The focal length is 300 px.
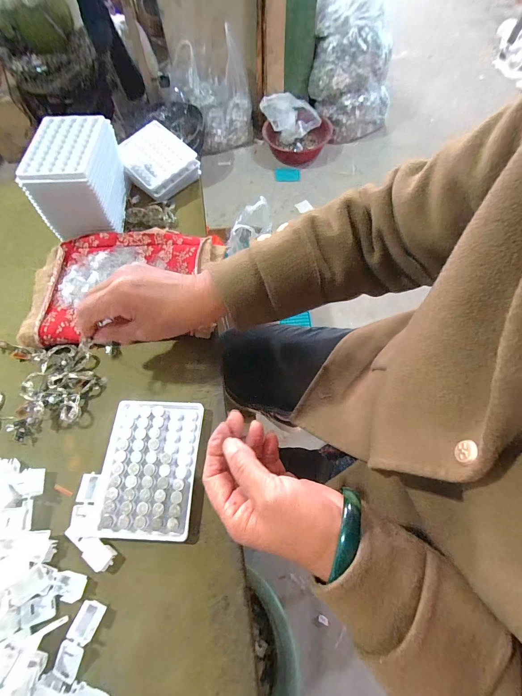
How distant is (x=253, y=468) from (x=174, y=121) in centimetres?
190.2

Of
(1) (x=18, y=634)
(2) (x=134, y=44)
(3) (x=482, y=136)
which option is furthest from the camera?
(2) (x=134, y=44)

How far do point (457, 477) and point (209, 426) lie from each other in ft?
0.76

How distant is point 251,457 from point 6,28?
160.7cm

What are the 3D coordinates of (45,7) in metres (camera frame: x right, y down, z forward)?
(-0.689, -1.090, 0.952)

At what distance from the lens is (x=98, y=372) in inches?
14.13

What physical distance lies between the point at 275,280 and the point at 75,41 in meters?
1.45

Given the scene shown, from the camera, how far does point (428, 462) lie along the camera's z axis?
0.20m

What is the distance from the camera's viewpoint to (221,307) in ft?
0.95

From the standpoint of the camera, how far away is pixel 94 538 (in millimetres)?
277

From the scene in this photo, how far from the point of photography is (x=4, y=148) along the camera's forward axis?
59.68 inches

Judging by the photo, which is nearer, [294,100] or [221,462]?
[221,462]

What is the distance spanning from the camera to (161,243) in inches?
16.38

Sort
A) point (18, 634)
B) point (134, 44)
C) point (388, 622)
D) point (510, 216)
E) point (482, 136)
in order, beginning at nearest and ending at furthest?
1. point (510, 216)
2. point (388, 622)
3. point (482, 136)
4. point (18, 634)
5. point (134, 44)

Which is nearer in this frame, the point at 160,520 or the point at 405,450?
the point at 405,450

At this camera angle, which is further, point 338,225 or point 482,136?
point 338,225

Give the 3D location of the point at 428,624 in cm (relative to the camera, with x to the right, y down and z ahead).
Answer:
(10.2, 16.8, 18.0)

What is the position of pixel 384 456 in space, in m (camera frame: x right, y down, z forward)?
(0.093, 0.082, 0.226)

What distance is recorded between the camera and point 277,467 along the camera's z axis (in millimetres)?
272

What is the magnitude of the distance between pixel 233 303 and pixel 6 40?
150.3 cm

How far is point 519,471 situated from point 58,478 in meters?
0.39

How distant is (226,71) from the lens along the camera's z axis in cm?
141.0

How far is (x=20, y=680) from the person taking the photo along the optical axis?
0.737 ft
